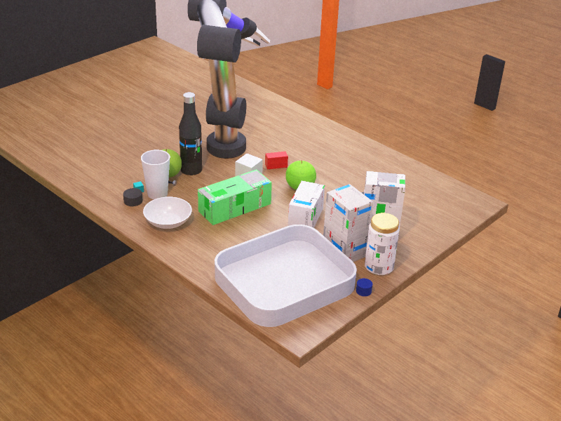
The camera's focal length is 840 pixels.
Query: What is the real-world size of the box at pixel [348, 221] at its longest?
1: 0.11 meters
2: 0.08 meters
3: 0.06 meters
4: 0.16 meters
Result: 4
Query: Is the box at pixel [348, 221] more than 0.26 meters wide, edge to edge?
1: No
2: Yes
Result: 1
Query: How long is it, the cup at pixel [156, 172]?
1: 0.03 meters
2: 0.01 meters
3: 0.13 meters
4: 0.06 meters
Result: 3
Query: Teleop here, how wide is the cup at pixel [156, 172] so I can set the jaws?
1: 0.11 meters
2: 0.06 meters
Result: 2
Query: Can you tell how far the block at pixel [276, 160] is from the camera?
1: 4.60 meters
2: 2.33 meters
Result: 2
